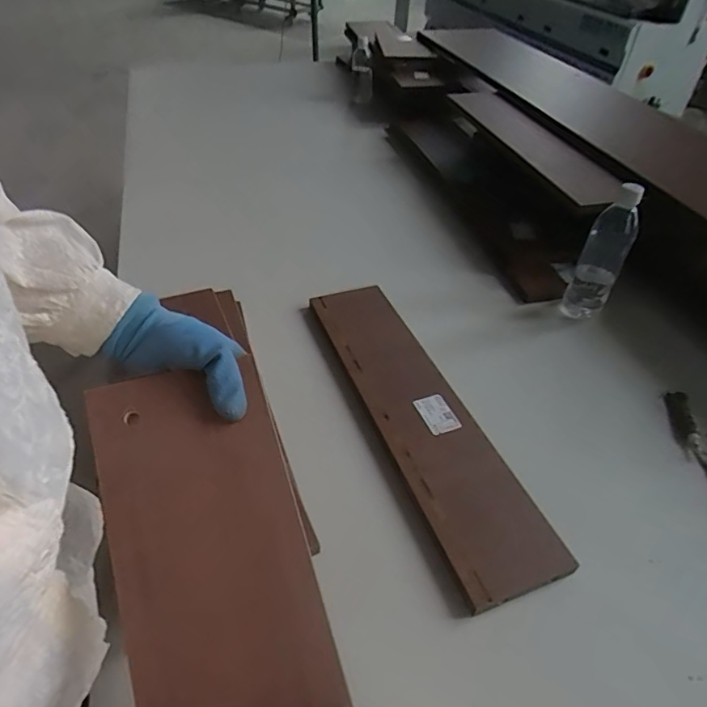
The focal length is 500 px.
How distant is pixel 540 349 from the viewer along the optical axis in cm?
82.4

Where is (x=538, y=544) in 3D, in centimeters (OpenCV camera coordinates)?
(19.7, 20.3, 53.7)

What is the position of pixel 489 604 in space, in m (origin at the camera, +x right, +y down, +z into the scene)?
(0.131, 0.242, 0.487)

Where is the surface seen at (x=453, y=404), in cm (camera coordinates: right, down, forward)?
(13.3, 6.9, 67.4)

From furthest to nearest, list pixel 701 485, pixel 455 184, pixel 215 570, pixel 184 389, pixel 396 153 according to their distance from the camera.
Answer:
1. pixel 396 153
2. pixel 455 184
3. pixel 701 485
4. pixel 184 389
5. pixel 215 570

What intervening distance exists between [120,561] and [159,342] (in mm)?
168

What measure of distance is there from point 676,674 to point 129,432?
54.2 cm

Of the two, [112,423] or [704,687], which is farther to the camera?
[704,687]

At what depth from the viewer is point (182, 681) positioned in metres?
0.342

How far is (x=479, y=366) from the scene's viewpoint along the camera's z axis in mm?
840

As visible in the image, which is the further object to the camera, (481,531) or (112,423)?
(481,531)

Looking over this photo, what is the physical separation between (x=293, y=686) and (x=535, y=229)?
868 millimetres

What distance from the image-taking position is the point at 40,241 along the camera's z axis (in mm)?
384

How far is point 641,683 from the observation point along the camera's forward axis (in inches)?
18.50

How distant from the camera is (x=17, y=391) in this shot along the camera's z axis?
24.3cm

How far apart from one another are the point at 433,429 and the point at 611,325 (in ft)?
1.733

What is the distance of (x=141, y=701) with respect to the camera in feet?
1.099

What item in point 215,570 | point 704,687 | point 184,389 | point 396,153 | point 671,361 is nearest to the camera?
point 215,570

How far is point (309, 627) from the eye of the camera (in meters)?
0.374

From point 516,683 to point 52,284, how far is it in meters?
0.533

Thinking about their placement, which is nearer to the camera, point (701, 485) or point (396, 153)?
point (701, 485)

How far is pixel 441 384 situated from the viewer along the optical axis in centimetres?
70.0

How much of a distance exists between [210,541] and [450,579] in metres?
0.260
